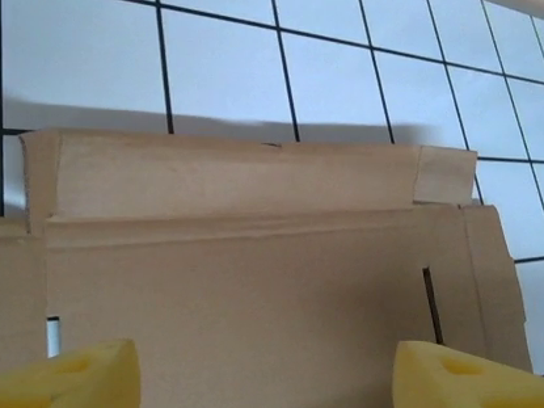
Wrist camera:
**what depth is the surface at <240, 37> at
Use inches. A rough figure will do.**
about 15in

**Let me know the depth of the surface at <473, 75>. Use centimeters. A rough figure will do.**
about 53cm

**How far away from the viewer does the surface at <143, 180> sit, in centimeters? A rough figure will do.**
about 31cm

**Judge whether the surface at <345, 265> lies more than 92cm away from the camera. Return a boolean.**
false

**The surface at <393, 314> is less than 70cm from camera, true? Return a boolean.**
true

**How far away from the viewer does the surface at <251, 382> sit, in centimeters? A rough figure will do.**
about 31cm

